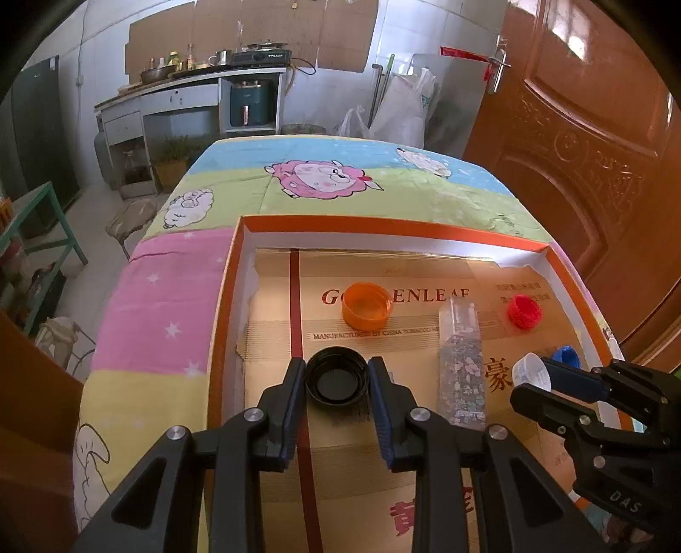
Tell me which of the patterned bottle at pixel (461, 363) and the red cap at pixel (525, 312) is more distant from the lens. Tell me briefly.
The red cap is more distant.
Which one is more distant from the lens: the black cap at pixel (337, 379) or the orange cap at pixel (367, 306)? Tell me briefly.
That would be the orange cap.
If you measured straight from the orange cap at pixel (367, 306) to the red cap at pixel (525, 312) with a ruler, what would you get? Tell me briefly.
About 133 mm, straight-line.
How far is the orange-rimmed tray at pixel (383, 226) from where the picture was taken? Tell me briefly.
About 182 mm.
